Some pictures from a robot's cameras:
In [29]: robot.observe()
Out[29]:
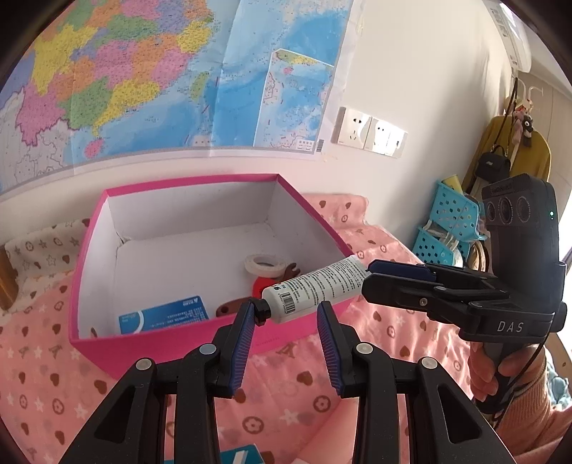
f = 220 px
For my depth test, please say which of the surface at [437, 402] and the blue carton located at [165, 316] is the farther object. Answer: blue carton located at [165, 316]
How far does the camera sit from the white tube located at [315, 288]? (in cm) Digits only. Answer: 13.9
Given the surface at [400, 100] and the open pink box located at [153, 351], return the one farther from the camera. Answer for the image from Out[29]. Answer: surface at [400, 100]
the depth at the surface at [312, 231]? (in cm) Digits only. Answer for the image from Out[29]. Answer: 30.5
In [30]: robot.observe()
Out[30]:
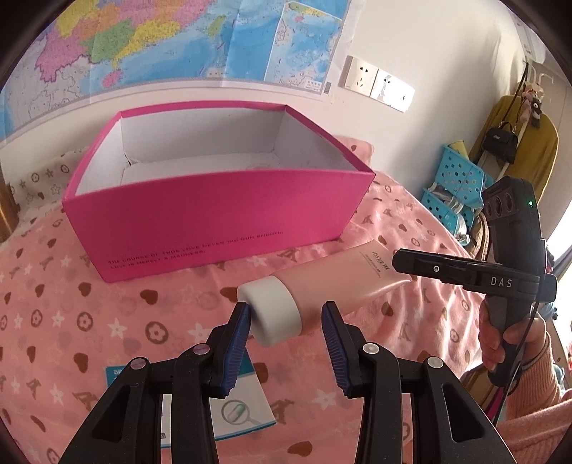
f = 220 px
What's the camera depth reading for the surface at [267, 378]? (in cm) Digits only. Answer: 15.3
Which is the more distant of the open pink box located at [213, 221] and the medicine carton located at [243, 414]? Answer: open pink box
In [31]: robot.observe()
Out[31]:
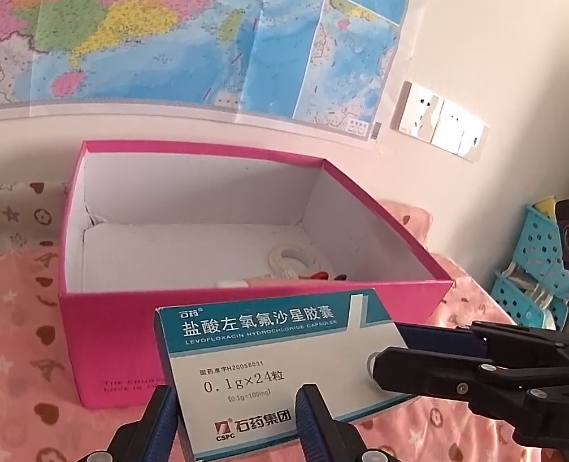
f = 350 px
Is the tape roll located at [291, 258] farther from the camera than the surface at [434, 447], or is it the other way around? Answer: tape roll located at [291, 258]
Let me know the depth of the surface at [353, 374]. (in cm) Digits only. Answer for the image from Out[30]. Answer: 6.7
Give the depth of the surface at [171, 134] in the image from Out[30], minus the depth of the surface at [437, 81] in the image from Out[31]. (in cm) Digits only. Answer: -21.4
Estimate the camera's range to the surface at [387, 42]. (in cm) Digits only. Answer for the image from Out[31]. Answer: 43.3
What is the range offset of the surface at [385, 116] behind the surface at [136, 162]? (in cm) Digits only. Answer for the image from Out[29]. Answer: 15.2
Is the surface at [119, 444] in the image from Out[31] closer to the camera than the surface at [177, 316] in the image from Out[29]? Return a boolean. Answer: true
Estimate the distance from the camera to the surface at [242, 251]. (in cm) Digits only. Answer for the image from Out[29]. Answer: 35.5
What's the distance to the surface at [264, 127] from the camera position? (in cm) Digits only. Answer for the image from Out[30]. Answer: 34.9
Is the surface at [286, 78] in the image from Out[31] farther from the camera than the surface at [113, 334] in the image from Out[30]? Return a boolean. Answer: true
